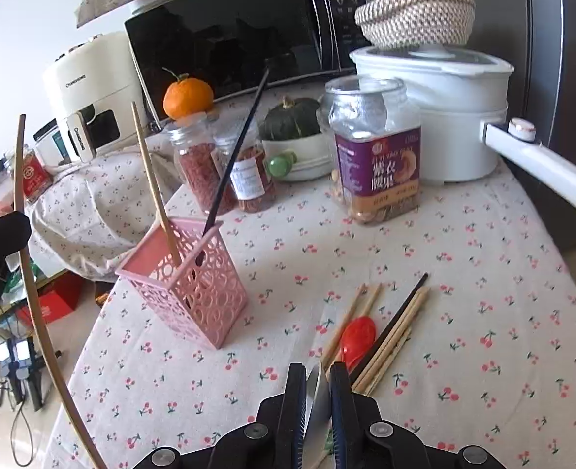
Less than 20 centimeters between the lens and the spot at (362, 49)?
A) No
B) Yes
A
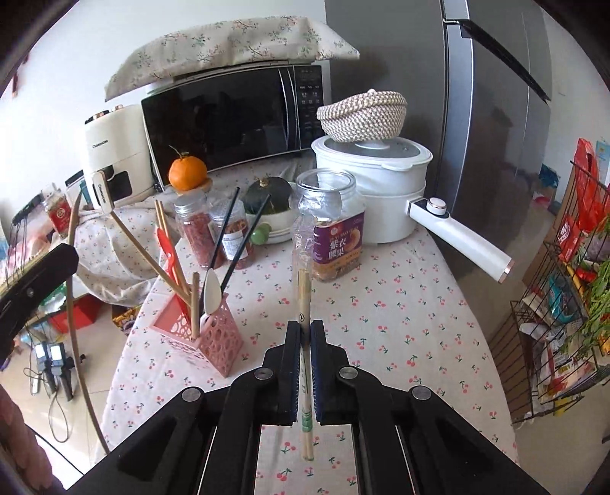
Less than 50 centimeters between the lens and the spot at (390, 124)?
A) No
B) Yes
B
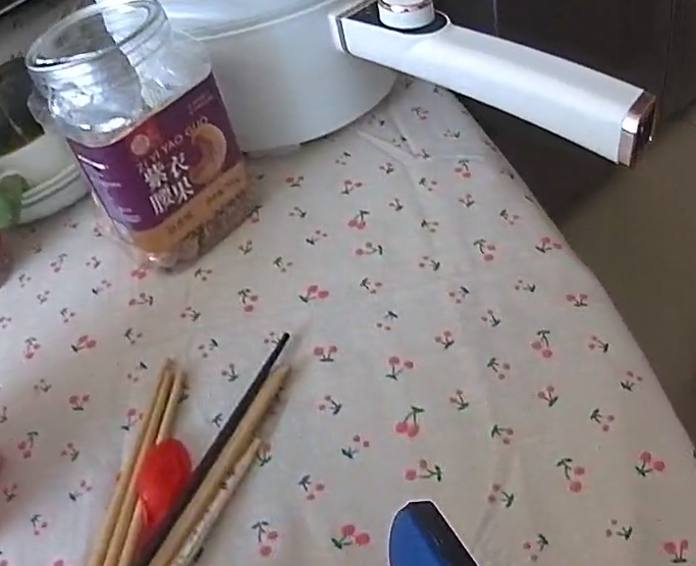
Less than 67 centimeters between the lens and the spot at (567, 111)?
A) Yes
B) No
A
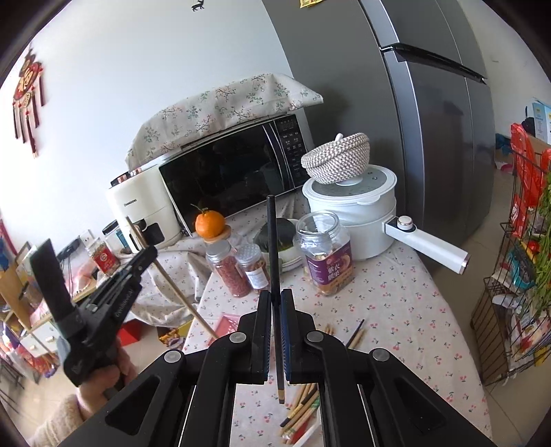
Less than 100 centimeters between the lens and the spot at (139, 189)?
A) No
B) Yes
B
